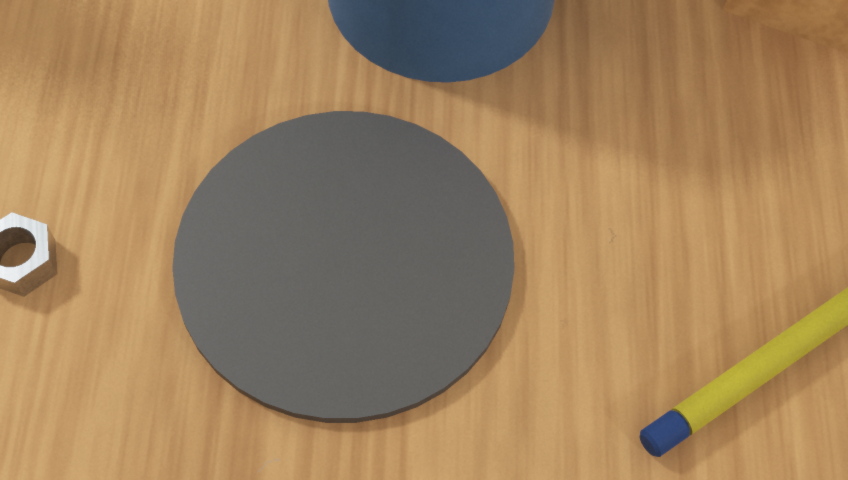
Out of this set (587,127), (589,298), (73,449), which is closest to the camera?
(73,449)

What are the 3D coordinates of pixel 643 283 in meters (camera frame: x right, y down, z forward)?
(0.064, 0.013, 0.349)

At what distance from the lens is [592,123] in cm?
37.3

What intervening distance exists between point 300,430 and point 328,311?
0.034m

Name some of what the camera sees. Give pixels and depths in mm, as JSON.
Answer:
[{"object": "nut", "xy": [36, 264], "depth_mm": 336}]

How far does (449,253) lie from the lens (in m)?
0.347

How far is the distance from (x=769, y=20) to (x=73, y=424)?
0.248 m

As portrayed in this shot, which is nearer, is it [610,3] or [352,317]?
[352,317]

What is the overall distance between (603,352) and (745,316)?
4.3 centimetres

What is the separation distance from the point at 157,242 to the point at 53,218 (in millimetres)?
32

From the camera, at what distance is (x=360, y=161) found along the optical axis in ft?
1.182

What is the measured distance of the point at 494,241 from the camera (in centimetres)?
34.9

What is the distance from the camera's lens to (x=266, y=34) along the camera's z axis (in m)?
0.385

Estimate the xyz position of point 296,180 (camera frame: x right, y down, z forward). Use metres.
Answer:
(-0.038, -0.018, 0.357)

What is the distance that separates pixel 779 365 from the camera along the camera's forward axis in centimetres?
33.1

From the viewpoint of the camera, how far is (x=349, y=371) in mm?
330

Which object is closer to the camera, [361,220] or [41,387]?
[41,387]

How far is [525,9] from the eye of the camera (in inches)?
14.16
